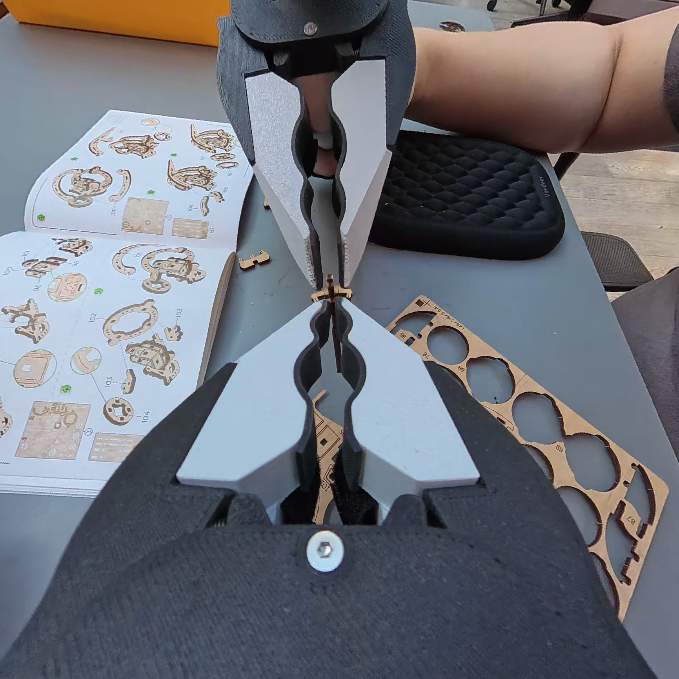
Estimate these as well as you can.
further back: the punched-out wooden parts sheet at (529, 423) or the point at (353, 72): the punched-out wooden parts sheet at (529, 423)
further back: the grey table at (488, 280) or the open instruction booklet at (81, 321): the grey table
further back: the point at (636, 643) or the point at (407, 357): the point at (636, 643)
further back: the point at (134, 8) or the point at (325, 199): the point at (134, 8)
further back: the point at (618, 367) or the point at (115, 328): the point at (618, 367)
